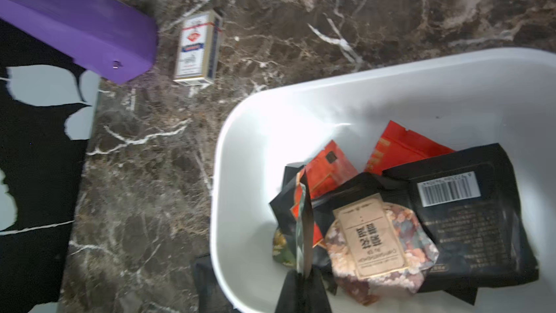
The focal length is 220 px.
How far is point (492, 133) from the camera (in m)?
0.166
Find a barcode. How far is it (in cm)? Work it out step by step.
Pixel: (453, 188)
Edges: (446, 177), (451, 201)
Size in pixels = √((451 − 446)² + (201 − 177)²) = 25 px
True size ≈ 1.6 cm
Distance = focal length × true size ÷ size in pixels = 220 × 1.6 ÷ 25 = 14.1 cm
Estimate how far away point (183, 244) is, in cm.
29.2
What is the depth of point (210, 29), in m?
0.291
